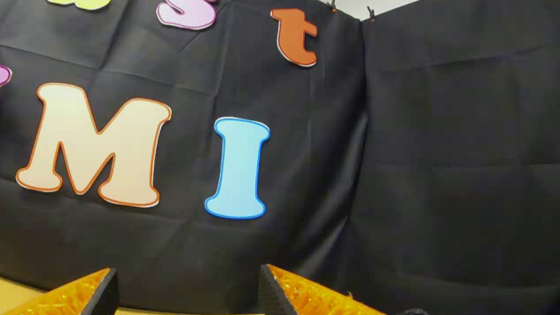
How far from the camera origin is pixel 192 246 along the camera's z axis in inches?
25.16

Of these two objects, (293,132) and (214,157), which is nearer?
(214,157)

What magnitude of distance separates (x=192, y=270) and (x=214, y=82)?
568mm

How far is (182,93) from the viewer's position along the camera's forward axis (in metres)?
0.682

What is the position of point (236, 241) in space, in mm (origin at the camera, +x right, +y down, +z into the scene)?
(-102, 244, 698)

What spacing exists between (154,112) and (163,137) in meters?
0.073

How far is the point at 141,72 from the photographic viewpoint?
2.055ft

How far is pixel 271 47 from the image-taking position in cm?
86.9

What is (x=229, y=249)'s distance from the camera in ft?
2.258

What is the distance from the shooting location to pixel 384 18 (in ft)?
3.586

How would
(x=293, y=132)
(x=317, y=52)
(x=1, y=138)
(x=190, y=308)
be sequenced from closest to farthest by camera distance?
(x=1, y=138), (x=190, y=308), (x=293, y=132), (x=317, y=52)

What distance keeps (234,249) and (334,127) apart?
1.761 ft

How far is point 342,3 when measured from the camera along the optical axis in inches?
69.20

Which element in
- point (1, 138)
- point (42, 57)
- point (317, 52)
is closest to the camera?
point (1, 138)

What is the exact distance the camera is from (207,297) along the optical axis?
0.665m

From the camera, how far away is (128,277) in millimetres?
558

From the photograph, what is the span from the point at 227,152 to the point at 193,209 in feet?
0.607

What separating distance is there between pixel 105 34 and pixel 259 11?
0.537 metres

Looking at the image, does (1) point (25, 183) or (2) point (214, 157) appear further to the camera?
(2) point (214, 157)

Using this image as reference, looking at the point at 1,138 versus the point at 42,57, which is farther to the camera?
the point at 42,57

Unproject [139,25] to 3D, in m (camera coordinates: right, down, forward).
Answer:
(-0.371, -0.432, 0.651)

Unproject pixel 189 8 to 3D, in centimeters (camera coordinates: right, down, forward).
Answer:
(-24.8, -52.7, 73.7)

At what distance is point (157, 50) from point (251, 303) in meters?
0.858
